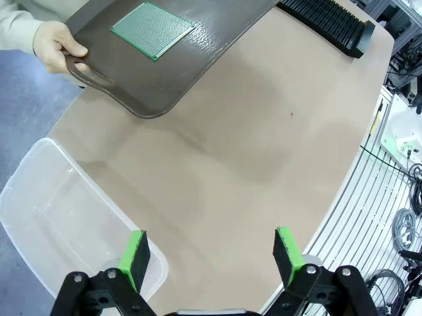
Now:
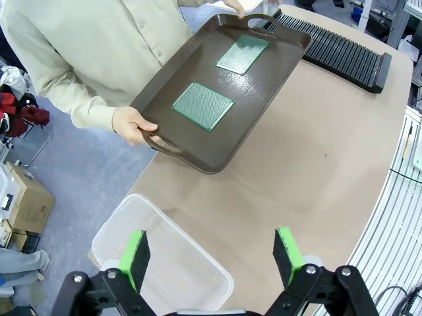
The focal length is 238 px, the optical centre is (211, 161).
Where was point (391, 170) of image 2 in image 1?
[360, 143]
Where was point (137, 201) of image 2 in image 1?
[49, 149]
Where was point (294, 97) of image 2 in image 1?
[260, 41]
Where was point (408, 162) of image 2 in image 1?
[375, 139]
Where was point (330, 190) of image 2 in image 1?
[294, 155]
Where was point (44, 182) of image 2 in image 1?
out of view
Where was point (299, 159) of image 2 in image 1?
[259, 112]
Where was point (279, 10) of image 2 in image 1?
out of view
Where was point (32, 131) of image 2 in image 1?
out of view
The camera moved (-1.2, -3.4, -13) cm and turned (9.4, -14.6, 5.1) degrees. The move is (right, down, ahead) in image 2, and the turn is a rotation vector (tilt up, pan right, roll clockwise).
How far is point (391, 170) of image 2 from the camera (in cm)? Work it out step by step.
Match in image 1: (360, 143)
Lens distortion: too large to triangulate
Depth ≈ 63.4 cm
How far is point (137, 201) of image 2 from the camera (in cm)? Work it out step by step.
Match in image 1: (49, 149)
Lens distortion: too large to triangulate
Depth ≈ 56.0 cm
